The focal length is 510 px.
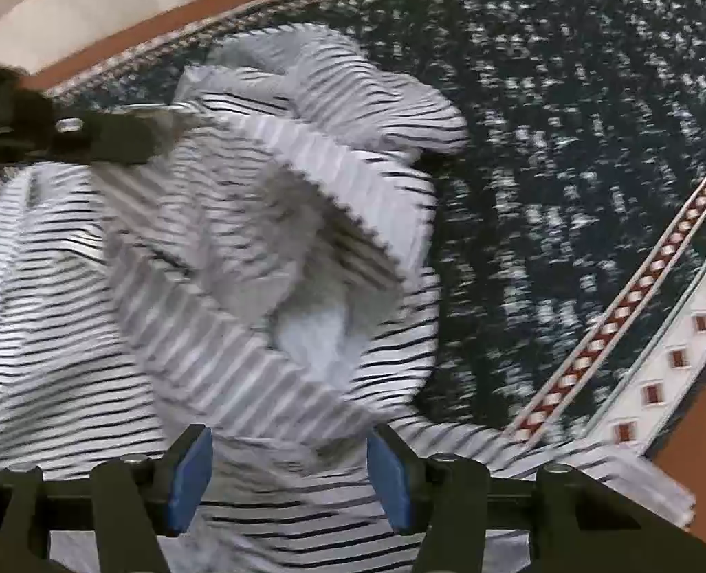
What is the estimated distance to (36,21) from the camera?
525mm

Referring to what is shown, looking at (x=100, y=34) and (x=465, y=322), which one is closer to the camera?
(x=465, y=322)

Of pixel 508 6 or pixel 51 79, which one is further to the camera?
pixel 51 79

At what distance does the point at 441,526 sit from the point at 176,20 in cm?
58.2

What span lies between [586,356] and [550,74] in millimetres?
179

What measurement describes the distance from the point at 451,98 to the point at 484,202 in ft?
0.28

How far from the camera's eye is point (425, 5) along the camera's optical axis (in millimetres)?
349

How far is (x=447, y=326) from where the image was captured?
0.23m

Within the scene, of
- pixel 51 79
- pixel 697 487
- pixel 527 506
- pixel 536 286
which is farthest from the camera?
pixel 51 79

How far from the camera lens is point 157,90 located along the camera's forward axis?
0.41 metres

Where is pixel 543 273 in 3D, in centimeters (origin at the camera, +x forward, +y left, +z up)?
(22.5, -8.8, 0.6)

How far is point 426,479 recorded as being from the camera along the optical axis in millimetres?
92

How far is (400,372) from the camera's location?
0.21m

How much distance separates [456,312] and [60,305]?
25.1 centimetres

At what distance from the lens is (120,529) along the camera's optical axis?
0.06m

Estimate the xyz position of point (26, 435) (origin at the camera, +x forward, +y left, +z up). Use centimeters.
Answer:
(26.2, 20.0, -9.2)

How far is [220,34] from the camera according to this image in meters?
0.42

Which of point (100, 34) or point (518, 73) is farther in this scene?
point (100, 34)

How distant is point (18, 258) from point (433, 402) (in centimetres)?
32.1

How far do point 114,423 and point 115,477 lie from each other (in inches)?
7.53

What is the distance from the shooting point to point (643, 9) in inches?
11.15

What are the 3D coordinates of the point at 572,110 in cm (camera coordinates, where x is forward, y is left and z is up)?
(26.4, -12.8, 10.0)

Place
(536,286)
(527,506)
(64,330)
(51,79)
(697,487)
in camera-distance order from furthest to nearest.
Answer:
(51,79)
(64,330)
(536,286)
(697,487)
(527,506)
